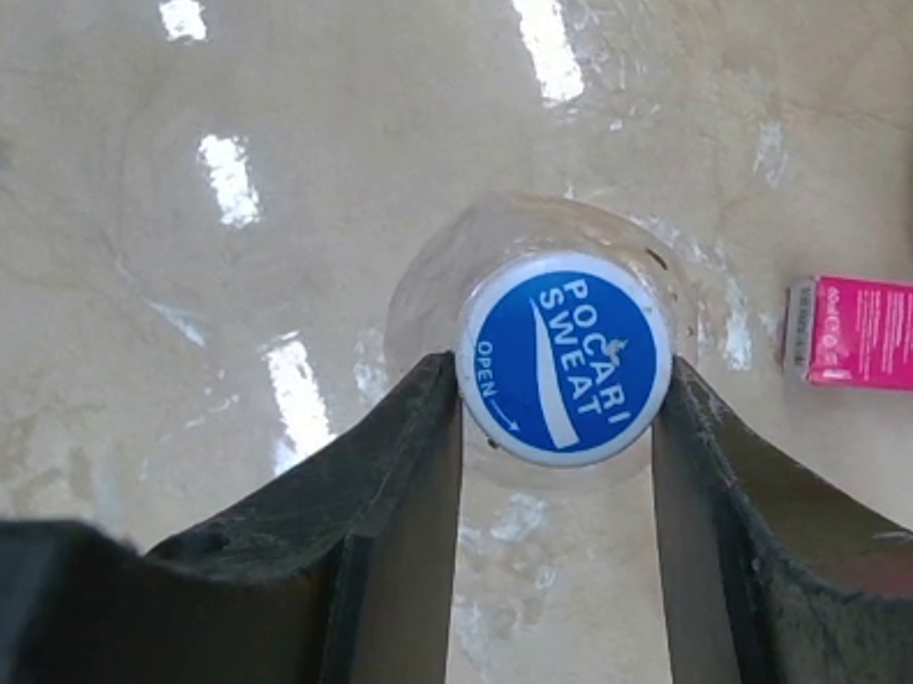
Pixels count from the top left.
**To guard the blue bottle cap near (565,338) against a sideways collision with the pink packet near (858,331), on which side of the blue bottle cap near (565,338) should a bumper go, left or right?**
right

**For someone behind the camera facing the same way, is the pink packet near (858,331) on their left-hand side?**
no

